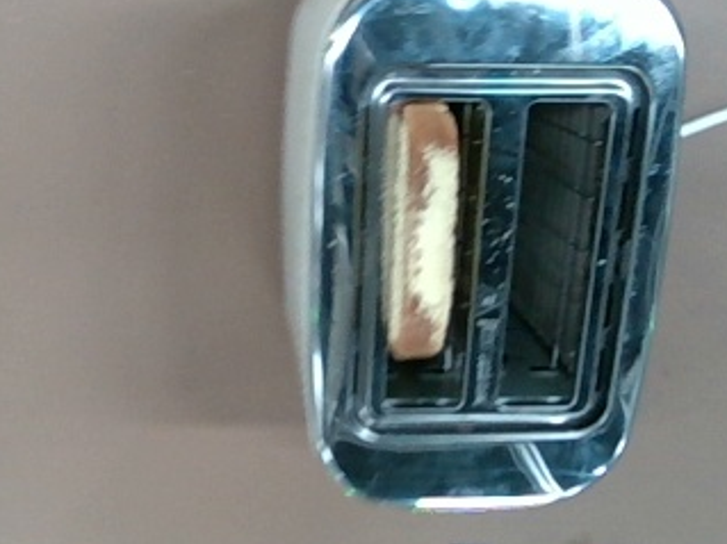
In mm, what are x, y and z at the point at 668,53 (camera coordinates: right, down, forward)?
(123, -89, 371)

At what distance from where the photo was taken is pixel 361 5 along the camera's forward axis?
13.62 inches

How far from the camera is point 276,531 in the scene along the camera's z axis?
63.0 centimetres

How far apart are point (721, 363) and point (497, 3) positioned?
1.270ft

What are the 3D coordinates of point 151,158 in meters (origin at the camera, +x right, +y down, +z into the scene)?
(-0.130, -0.070, 0.528)

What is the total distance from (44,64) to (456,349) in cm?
29.1

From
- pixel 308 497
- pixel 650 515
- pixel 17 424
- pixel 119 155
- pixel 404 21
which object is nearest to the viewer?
pixel 404 21

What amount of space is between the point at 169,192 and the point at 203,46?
0.301 feet

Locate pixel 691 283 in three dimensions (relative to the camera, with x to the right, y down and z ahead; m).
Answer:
(0.216, 0.007, 0.618)

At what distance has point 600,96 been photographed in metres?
0.372

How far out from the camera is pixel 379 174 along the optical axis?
1.210 feet

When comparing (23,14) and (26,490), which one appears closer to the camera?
(23,14)

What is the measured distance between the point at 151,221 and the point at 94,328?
0.082 metres

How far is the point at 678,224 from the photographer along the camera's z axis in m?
0.603

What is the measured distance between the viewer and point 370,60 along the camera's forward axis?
0.351m

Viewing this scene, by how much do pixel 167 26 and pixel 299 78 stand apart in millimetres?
117

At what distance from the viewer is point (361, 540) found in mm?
644

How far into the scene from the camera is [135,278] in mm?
551

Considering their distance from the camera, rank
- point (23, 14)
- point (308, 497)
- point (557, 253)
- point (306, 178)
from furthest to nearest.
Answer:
point (308, 497)
point (23, 14)
point (557, 253)
point (306, 178)

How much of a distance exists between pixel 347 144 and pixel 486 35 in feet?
0.228

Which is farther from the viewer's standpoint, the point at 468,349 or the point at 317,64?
the point at 468,349

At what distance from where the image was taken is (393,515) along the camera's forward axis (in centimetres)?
64.1

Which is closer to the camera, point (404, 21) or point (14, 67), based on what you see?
point (404, 21)
